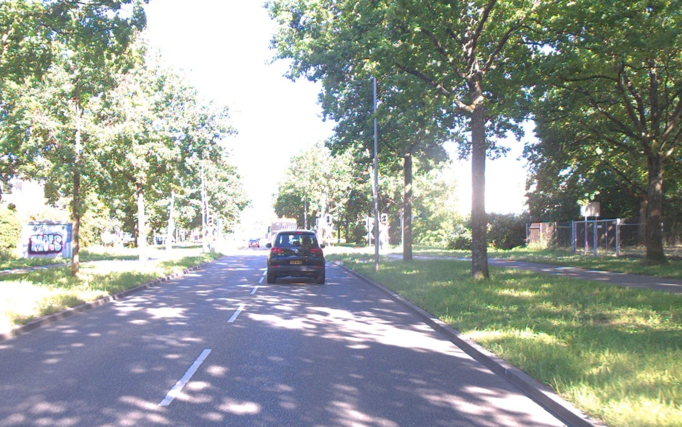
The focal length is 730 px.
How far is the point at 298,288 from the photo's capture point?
20131mm

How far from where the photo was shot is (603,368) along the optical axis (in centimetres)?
725

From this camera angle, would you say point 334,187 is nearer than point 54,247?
No

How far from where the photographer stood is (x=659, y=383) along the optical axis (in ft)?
21.9

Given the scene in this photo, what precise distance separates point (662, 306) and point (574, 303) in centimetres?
171

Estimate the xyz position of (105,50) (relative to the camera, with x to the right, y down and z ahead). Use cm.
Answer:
(-471, -311, 1452)

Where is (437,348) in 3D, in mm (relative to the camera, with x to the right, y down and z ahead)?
(1321, 1765, 9995)

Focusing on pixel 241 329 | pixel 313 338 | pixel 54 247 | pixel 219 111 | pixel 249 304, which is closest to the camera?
pixel 313 338

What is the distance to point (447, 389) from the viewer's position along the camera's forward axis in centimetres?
730

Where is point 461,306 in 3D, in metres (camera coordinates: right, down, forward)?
(2.23, 1.65, 13.47)

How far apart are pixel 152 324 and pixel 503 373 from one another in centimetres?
685

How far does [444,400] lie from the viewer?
686 cm

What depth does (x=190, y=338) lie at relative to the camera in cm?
1067

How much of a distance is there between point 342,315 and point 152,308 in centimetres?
461

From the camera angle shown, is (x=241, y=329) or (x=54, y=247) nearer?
(x=241, y=329)

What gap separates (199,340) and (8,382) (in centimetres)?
306

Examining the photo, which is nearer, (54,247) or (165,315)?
(165,315)

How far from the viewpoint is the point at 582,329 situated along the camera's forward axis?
10.4 metres

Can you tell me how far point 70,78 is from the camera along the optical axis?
22825mm

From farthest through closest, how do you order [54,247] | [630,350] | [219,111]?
[54,247]
[219,111]
[630,350]

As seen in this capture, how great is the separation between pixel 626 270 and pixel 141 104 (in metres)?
21.4

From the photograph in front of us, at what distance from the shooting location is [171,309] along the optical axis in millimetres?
15153

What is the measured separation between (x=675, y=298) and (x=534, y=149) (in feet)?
60.0
